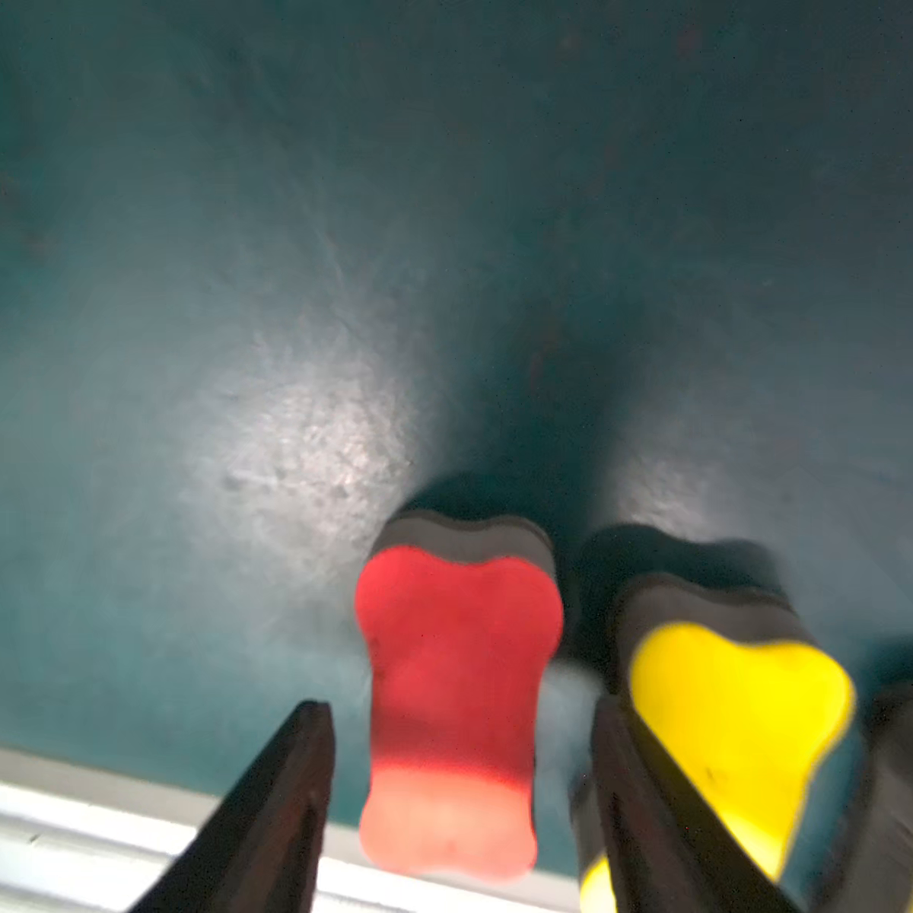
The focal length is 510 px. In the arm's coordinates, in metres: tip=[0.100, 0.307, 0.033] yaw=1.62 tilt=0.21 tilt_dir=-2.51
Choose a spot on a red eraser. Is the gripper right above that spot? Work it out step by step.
Red eraser: at (454, 694)
Spot straight below the gripper: (469, 728)
Offset right in the image ≈ -0.004 m
Offset up in the image ≈ 0.006 m
Image right, in the arm's axes = (cos(yaw), sin(yaw)) = (cos(1.62), sin(1.62)) = (-0.049, 0.999)
Image up, in the arm's axes = (-sin(yaw), cos(yaw)) = (-0.999, -0.049)
Move = offset right * image right + offset up * image up = -0.004 * (-0.049, 0.999) + 0.006 * (-0.999, -0.049) = (-0.006, -0.004) m
New position = tip + move = (0.100, 0.307) + (-0.006, -0.004) = (0.094, 0.303) m
Length of the move = sqrt((-0.006)^2 + (-0.004)^2) = 0.007 m
Lined up (within 0.02 m)? 0.007 < 0.02, so yes
